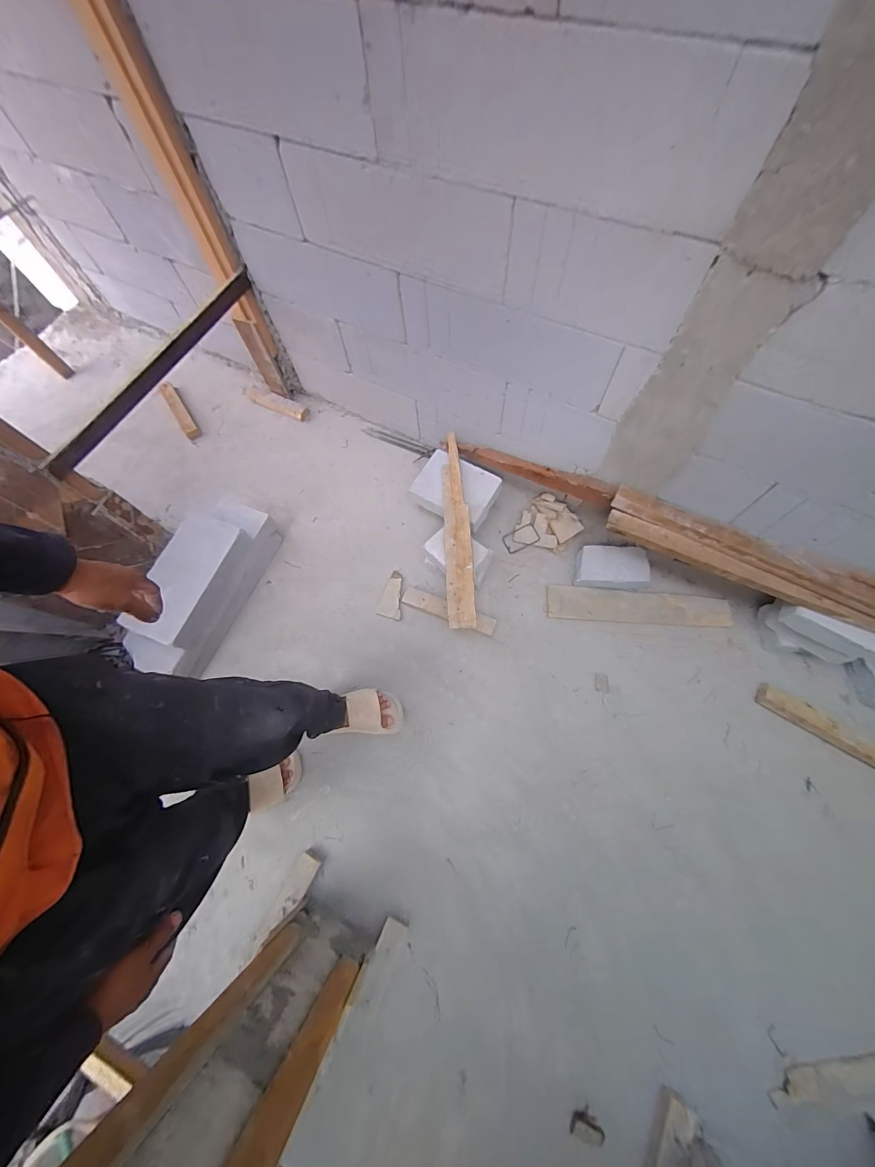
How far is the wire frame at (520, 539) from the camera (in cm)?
139.5
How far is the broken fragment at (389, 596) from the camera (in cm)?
135.0
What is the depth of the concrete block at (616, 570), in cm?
130.3
